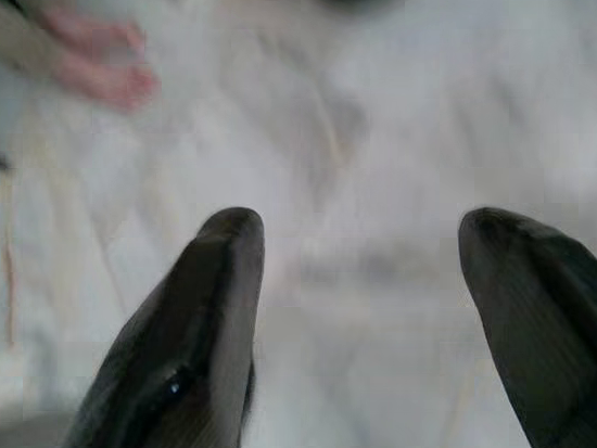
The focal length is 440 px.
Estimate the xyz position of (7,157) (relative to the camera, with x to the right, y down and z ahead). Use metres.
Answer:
(-0.606, -0.138, 0.903)

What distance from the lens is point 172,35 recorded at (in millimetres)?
918

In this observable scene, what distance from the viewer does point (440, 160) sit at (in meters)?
0.752

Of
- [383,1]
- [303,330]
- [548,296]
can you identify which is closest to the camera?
[548,296]

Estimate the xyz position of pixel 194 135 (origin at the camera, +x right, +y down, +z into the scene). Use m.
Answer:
(-0.198, -0.170, 0.833)

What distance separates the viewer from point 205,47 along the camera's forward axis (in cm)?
89.0

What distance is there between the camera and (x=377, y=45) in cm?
83.1

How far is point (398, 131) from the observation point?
2.540ft

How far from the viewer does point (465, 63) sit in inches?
31.66

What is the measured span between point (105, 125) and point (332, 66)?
469mm

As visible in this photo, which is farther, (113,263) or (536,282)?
(113,263)

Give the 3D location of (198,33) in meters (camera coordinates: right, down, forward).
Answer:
(-0.211, -0.400, 0.906)

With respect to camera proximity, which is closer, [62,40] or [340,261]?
[340,261]

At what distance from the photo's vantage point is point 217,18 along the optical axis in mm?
906

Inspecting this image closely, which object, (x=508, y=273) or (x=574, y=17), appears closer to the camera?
(x=508, y=273)

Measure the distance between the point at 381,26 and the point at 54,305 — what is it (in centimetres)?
80.5

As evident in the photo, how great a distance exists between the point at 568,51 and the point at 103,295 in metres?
0.954

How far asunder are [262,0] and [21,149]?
0.589 m

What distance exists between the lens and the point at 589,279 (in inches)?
2.54

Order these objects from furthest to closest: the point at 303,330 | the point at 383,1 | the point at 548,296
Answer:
the point at 383,1
the point at 303,330
the point at 548,296

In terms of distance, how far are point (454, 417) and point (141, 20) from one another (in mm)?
970

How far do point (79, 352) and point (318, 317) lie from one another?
1.386ft

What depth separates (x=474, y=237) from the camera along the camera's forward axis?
9.4 centimetres
